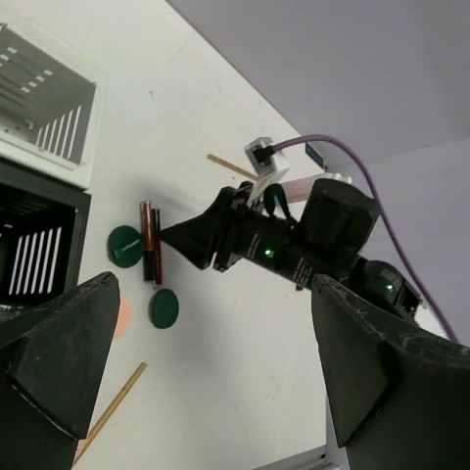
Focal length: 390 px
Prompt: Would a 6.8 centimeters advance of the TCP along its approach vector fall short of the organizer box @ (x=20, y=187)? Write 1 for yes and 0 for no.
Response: 1

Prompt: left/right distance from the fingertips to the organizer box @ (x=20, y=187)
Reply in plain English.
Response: It's 13.4 centimeters left.

